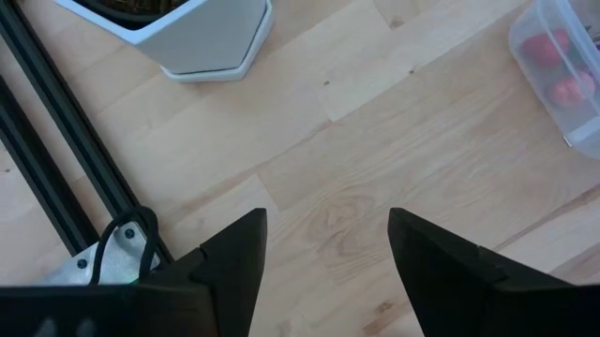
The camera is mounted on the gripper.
### Suppose the small red strawberry located at (540, 50) gets bumped leftward in the photo. Does that move it toward the centre?
Yes.

### Which side of the gripper, from the camera's view, would an incorrect description put the small red strawberry located at (540, 50) on, right or left?
Left.

